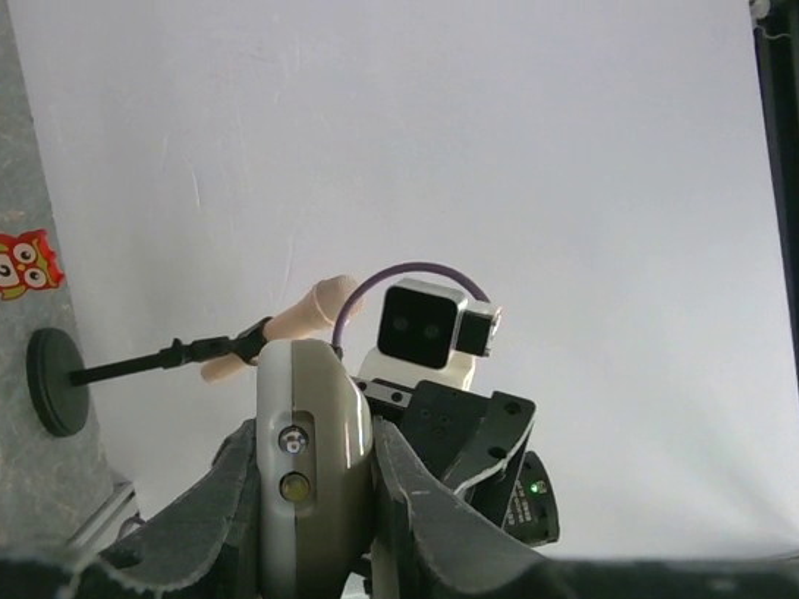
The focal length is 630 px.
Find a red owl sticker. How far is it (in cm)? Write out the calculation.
Position in the image: (8, 262)
Opposite edges: (4, 234), (20, 295)
Apparent span = sqrt((20 - 4)**2 + (295 - 234)**2) = 63 px
Physical span ~ 5.2 cm
Distance = focal length * physical span / apparent span = 630 * 5.2 / 63 = 52.0 cm
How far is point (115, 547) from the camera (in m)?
0.08
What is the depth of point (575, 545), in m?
0.88
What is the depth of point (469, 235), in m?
0.83
